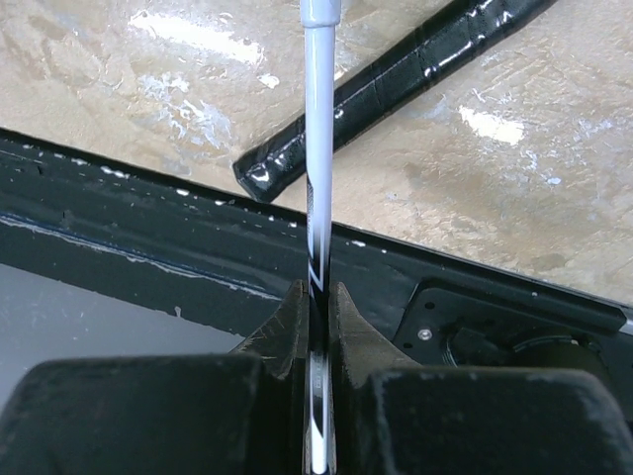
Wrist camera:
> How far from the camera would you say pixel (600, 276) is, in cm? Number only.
23.3
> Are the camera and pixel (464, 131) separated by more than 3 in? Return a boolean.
True
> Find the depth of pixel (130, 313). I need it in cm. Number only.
31.1
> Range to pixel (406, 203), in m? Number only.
0.226
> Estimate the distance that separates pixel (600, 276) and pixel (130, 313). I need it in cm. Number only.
33.5
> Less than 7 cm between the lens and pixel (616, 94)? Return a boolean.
False
